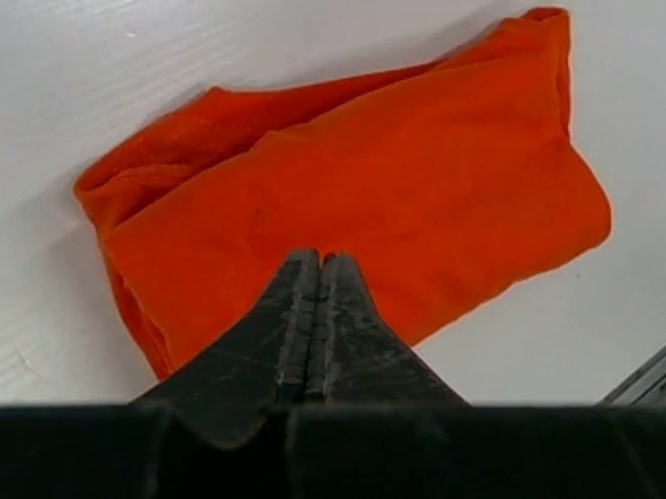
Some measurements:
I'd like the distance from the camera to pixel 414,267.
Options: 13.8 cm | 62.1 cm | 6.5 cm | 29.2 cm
29.2 cm
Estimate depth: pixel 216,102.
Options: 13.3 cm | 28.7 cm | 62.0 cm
28.7 cm
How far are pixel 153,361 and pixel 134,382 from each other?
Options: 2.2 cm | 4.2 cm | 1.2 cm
1.2 cm
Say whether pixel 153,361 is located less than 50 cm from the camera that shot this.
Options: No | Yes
Yes
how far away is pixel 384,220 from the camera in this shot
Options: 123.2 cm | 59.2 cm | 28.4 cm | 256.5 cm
28.4 cm
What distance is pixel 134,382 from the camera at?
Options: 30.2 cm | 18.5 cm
30.2 cm
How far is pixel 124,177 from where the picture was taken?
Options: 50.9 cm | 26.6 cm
26.6 cm
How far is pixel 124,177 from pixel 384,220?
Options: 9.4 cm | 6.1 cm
9.4 cm
